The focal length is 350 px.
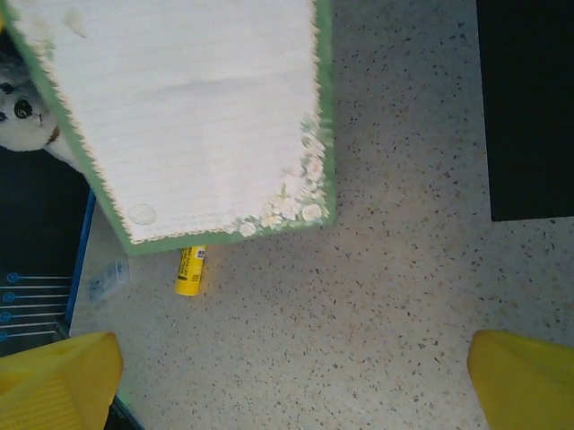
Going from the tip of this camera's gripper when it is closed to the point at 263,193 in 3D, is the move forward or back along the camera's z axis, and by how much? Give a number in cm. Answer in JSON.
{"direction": "forward", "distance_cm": 14.3}

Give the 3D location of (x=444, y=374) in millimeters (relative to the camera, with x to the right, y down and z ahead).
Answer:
(97, 97, 217)

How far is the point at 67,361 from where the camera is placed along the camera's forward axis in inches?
2.92

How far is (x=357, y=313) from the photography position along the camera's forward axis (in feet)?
0.86

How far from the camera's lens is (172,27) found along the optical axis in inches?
6.66

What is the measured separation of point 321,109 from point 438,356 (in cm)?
16.9

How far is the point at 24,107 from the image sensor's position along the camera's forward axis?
1.327ft

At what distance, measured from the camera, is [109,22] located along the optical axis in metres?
0.17

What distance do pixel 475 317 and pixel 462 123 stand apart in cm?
12.4

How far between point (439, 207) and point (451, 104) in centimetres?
7.1

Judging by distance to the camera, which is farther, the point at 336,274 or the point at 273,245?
the point at 273,245

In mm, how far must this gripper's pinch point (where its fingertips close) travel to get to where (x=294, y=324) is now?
214

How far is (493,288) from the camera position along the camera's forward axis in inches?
8.08

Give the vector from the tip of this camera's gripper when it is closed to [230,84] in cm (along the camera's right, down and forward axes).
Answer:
(-3.3, -10.9, 10.1)

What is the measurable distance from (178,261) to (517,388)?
0.40m

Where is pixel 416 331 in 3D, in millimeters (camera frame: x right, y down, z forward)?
(85, 75, 232)

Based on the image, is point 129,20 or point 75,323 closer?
point 129,20

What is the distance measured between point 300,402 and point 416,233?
16.7cm

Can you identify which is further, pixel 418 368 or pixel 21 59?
pixel 21 59

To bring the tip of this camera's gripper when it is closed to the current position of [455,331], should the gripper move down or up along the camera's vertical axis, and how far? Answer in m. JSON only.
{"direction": "down", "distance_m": 0.036}

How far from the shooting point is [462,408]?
0.21 m

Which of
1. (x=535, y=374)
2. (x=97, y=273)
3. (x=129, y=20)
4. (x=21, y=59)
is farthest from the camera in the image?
(x=97, y=273)

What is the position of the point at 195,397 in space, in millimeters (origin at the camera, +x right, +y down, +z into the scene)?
(-99, 192, 374)

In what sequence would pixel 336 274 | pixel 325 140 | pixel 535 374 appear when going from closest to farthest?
pixel 535 374
pixel 325 140
pixel 336 274

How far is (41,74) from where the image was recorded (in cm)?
18.3

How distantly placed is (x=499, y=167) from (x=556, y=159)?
0.03 meters

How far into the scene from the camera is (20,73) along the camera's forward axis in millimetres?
414
